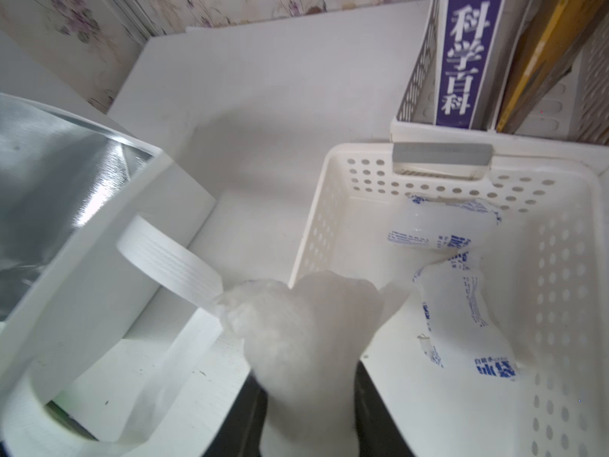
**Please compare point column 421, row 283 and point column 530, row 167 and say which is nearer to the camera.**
Point column 530, row 167

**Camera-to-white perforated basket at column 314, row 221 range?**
24.9 centimeters

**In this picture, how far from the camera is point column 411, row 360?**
25.0 centimeters

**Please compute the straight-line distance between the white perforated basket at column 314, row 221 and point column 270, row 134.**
21.9 centimeters

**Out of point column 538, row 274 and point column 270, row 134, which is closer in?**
Point column 538, row 274

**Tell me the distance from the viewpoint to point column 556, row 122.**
28.3 centimeters

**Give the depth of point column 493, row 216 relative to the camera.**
24.1 centimeters

